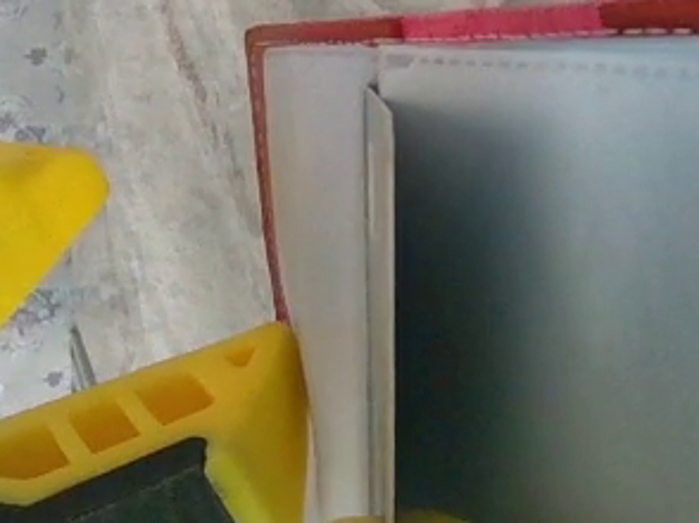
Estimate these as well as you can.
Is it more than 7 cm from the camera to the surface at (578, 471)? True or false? true
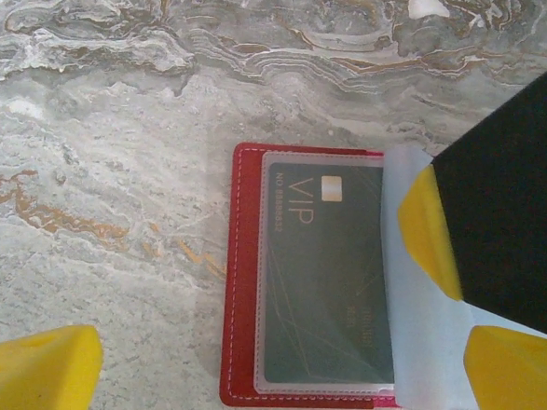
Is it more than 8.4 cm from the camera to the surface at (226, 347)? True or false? true
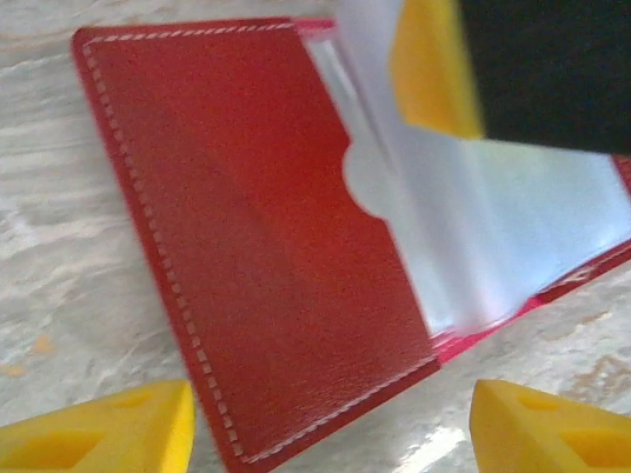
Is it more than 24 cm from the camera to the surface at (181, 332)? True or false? false
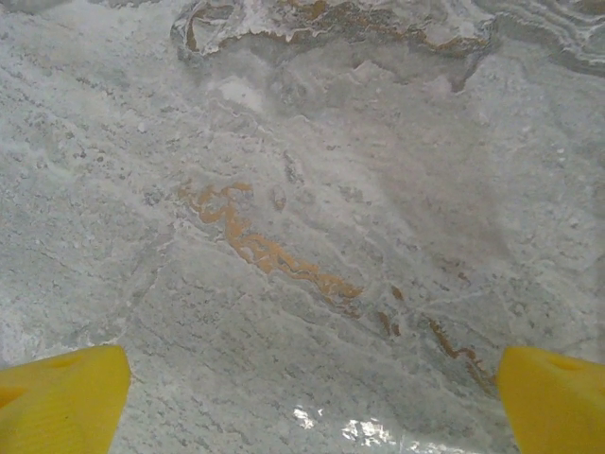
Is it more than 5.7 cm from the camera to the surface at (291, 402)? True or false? true
